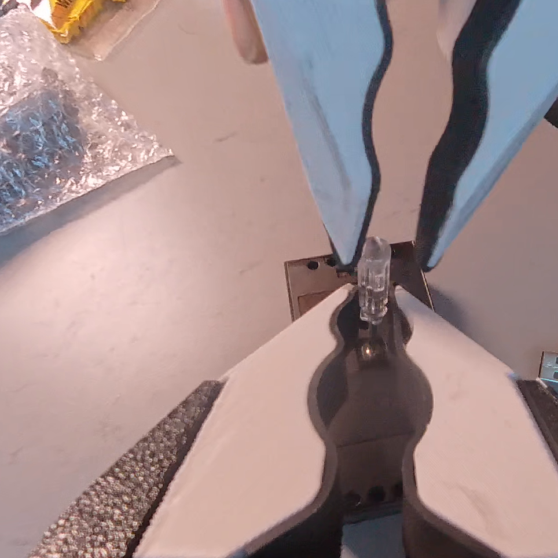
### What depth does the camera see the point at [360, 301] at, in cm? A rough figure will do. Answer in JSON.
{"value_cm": 13}

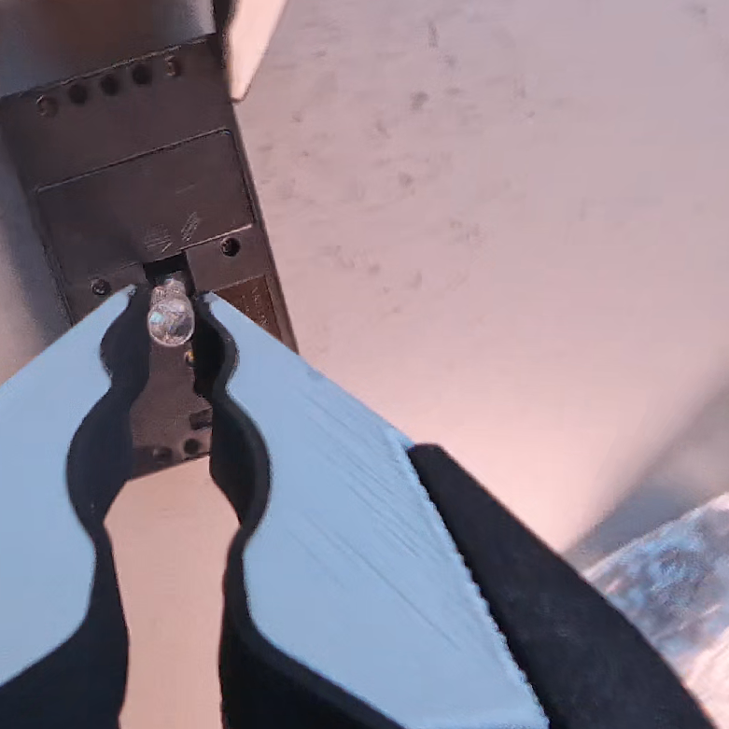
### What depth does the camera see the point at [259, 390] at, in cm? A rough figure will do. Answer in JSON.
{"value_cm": 11}

